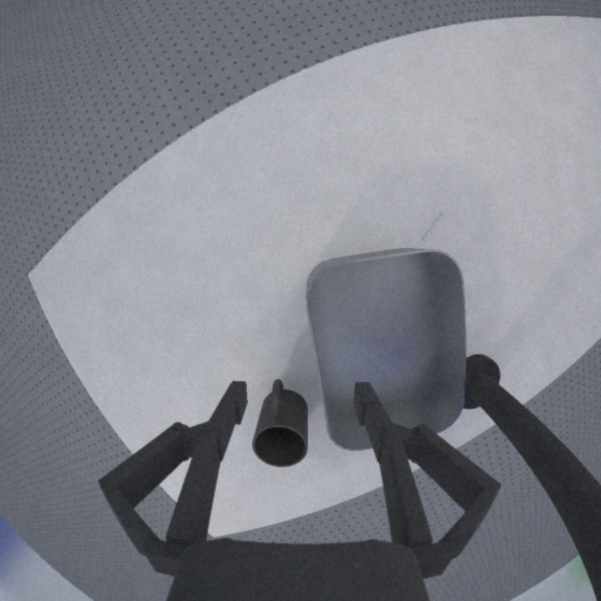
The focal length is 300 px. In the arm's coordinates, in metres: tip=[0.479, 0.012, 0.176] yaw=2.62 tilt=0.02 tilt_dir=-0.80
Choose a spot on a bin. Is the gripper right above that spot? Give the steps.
Bin: at (389, 338)
Where the gripper would land: (304, 309)
Error right in the image ≈ 0.119 m
Error up in the image ≈ -0.040 m
Image right, in the arm's axes = (cos(yaw), sin(yaw)) = (cos(2.62), sin(2.62)) = (-0.867, 0.498)
Image up, in the arm's axes = (-sin(yaw), cos(yaw)) = (-0.498, -0.867)
Move = error right × image right + error up × image up = 0.119 × (-0.867, 0.498) + (-0.040) × (-0.498, -0.867) = (-0.083, 0.094) m
New position = tip + move = (0.479, 0.012) + (-0.083, 0.094) = (0.396, 0.106) m
Distance to move = √((-0.083)² + 0.094²) = 0.125 m
Lined up (within 0.02 m)? 0.125 ≥ 0.02, so no
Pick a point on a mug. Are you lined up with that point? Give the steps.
Mug: at (281, 439)
Where the gripper would land: (304, 309)
Error right in the image ≈ -0.029 m
Error up in the image ≈ -0.185 m
Image right, in the arm's axes = (cos(yaw), sin(yaw)) = (cos(2.62), sin(2.62)) = (-0.867, 0.498)
Image up, in the arm's axes = (-sin(yaw), cos(yaw)) = (-0.498, -0.867)
Move = error right × image right + error up × image up = -0.029 × (-0.867, 0.498) + (-0.185) × (-0.498, -0.867) = (0.117, 0.146) m
New position = tip + move = (0.479, 0.012) + (0.117, 0.146) = (0.596, 0.158) m
Distance to move = √(0.117² + 0.146²) = 0.187 m
Lined up (within 0.02 m)? 0.187 ≥ 0.02, so no
